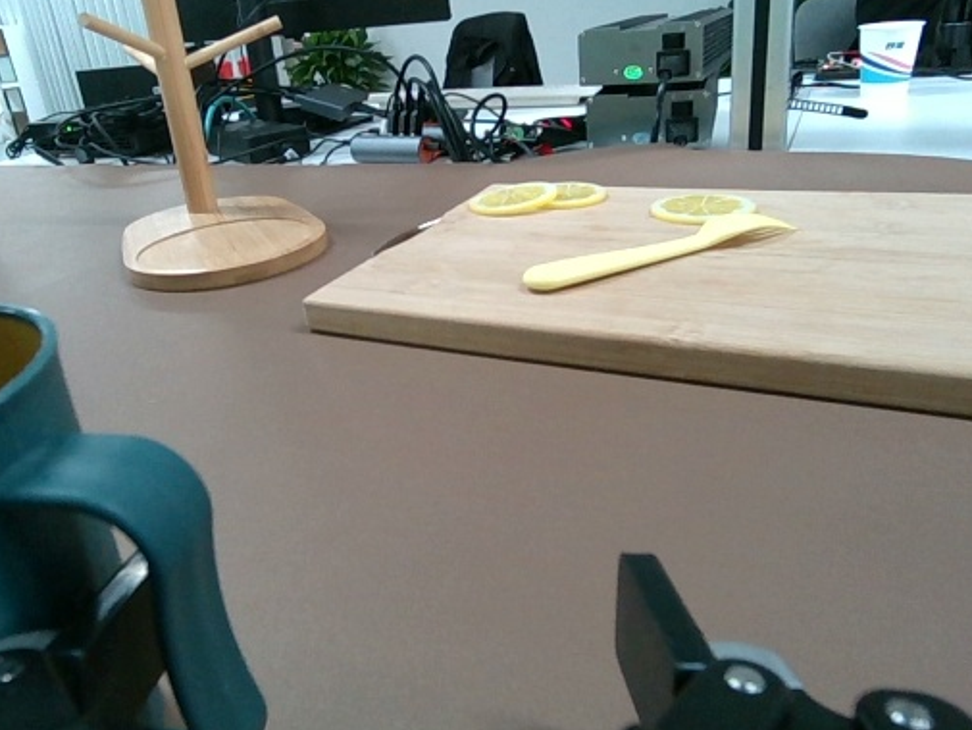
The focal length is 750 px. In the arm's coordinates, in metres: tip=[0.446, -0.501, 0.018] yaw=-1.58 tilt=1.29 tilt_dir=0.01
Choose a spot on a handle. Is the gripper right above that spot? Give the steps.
Handle: at (122, 480)
Going straight down, the gripper lands at: (414, 681)
Error right in the picture: about -0.033 m
Error up in the picture: about -0.037 m (measured parallel to the ground, though from here the point appears above the landing spot)
Picture right, in the arm's axes = (cos(yaw), sin(yaw)) = (cos(-1.58), sin(-1.58)) = (-0.009, -1.000)
Picture up, in the arm's axes = (-sin(yaw), cos(yaw)) = (1.000, -0.009)
Move = error right * picture right + error up * picture up = -0.033 * (-0.009, -1.000) + (-0.037) * (1.000, -0.009) = (-0.037, 0.033) m
Target = tip + move = (0.446, -0.501) + (-0.037, 0.033) = (0.409, -0.468) m
Distance to move = sqrt((-0.037)^2 + 0.033^2) = 0.050 m
Lined up (within 0.02 m)? 0.050 >= 0.02, so no
